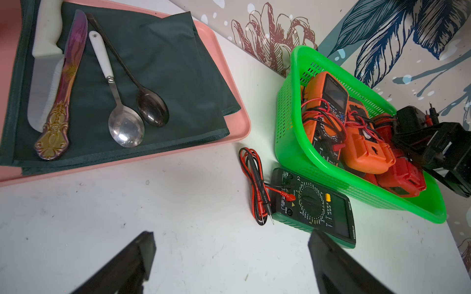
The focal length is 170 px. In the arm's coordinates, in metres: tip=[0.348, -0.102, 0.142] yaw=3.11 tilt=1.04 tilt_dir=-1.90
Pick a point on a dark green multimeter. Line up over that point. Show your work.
Dark green multimeter: at (321, 207)
Spot straight below the gripper: (184, 238)
Gap right in the picture: about 0.213 m
Gap up in the picture: about 0.043 m
Picture right, in the arm's axes = (cos(yaw), sin(yaw)) = (cos(3.11), sin(3.11)) = (-1.000, 0.032)
Picture up, in the arm's axes = (-sin(yaw), cos(yaw)) = (-0.032, -1.000)
Move = gap right * picture right + gap up * picture up = 0.213 * (-1.000, 0.032) + 0.043 * (-0.032, -1.000) = (-0.214, -0.036) m
New position = tip + move = (0.348, -0.102) + (-0.214, -0.036) = (0.134, -0.138) m
Distance to move = sqrt((-0.214)^2 + (-0.036)^2) = 0.217 m
Lined up before moving (within 0.02 m)? 0.217 >= 0.02, so no
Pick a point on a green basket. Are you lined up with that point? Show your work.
Green basket: at (298, 156)
Spot straight below the gripper: (184, 238)
Gap right in the picture: about 0.147 m
Gap up in the picture: about 0.105 m
Picture right, in the arm's axes = (cos(yaw), sin(yaw)) = (cos(3.11), sin(3.11)) = (-1.000, 0.032)
Picture up, in the arm's axes = (-sin(yaw), cos(yaw)) = (-0.032, -1.000)
Move = gap right * picture right + gap up * picture up = 0.147 * (-1.000, 0.032) + 0.105 * (-0.032, -1.000) = (-0.150, -0.100) m
New position = tip + move = (0.348, -0.102) + (-0.150, -0.100) = (0.198, -0.202) m
Distance to move = sqrt((-0.150)^2 + (-0.100)^2) = 0.180 m
Lined up (within 0.02 m)? 0.180 >= 0.02, so no
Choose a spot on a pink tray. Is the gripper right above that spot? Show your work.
Pink tray: at (238, 120)
Spot straight below the gripper: (184, 238)
Gap right in the picture: about 0.070 m
Gap up in the picture: about 0.179 m
Picture right, in the arm's axes = (cos(yaw), sin(yaw)) = (cos(3.11), sin(3.11)) = (-1.000, 0.032)
Picture up, in the arm's axes = (-sin(yaw), cos(yaw)) = (-0.032, -1.000)
Move = gap right * picture right + gap up * picture up = 0.070 * (-1.000, 0.032) + 0.179 * (-0.032, -1.000) = (-0.076, -0.177) m
New position = tip + move = (0.348, -0.102) + (-0.076, -0.177) = (0.272, -0.279) m
Distance to move = sqrt((-0.076)^2 + (-0.177)^2) = 0.193 m
Lined up (within 0.02 m)? 0.193 >= 0.02, so no
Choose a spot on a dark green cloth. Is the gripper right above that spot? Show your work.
Dark green cloth: at (161, 48)
Spot straight below the gripper: (184, 238)
Gap right in the picture: about -0.081 m
Gap up in the picture: about 0.270 m
Picture right, in the arm's axes = (cos(yaw), sin(yaw)) = (cos(3.11), sin(3.11)) = (-1.000, 0.032)
Picture up, in the arm's axes = (-sin(yaw), cos(yaw)) = (-0.032, -1.000)
Move = gap right * picture right + gap up * picture up = -0.081 * (-1.000, 0.032) + 0.270 * (-0.032, -1.000) = (0.072, -0.273) m
New position = tip + move = (0.348, -0.102) + (0.072, -0.273) = (0.420, -0.375) m
Distance to move = sqrt(0.072^2 + (-0.273)^2) = 0.282 m
Lined up (within 0.02 m)? 0.282 >= 0.02, so no
